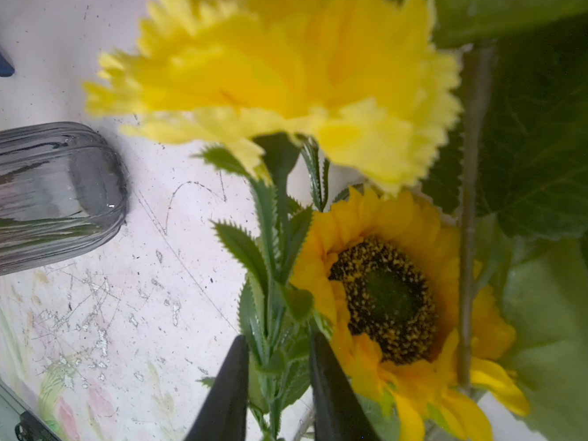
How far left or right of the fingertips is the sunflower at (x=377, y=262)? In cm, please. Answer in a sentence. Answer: The side-to-side move that centers the gripper on the sunflower at (x=377, y=262) is 4.2 cm right.
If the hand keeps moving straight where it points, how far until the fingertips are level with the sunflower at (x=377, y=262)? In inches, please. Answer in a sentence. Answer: For the fingertips to be even with the sunflower at (x=377, y=262), the arm must advance 1.4 in.
